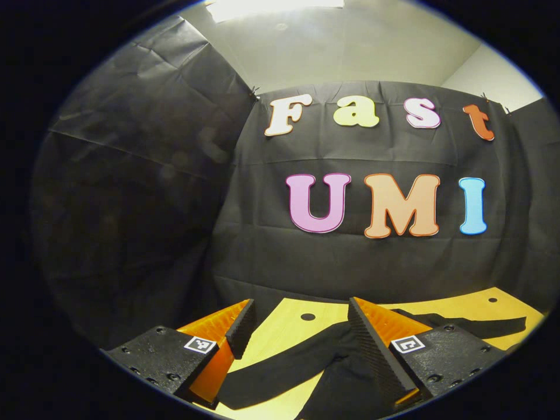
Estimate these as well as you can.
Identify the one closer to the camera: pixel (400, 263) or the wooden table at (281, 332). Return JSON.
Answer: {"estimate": "wooden table at (281, 332)"}
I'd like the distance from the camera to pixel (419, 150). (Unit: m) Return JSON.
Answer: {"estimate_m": 0.580}
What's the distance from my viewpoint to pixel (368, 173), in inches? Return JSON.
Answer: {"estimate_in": 27.1}
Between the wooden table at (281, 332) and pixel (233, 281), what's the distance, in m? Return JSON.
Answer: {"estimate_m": 0.516}
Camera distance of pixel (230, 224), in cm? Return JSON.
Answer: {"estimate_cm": 91.5}
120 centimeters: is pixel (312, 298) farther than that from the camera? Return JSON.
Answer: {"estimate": false}
